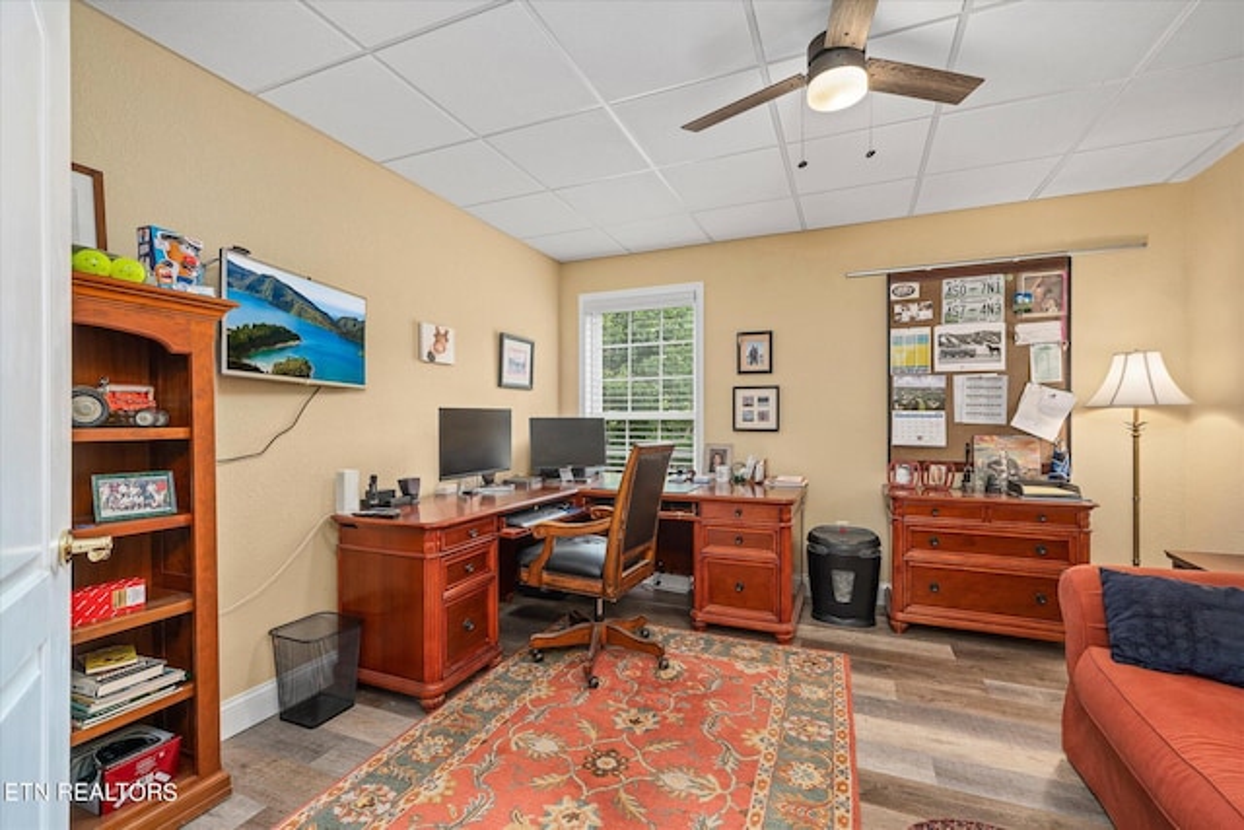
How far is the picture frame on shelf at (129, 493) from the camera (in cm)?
166.8
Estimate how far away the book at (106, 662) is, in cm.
164.4
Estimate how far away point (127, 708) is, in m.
1.58
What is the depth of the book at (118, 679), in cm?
159.8
